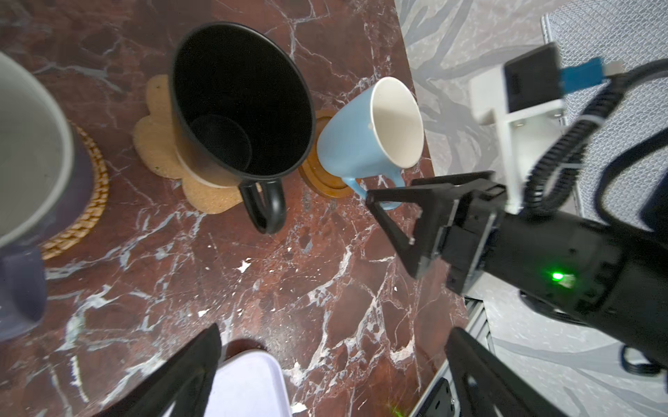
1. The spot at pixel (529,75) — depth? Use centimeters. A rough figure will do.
It's roughly 14 cm from the lens.
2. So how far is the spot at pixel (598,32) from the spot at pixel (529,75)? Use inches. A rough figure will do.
Approximately 14 in.
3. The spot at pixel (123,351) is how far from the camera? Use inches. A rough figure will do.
Approximately 7 in.
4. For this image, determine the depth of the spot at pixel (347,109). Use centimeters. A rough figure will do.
23 cm, roughly.
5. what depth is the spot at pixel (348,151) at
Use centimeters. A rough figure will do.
The camera is 24 cm from the spot at pixel (348,151).
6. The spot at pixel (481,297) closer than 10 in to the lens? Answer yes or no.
no
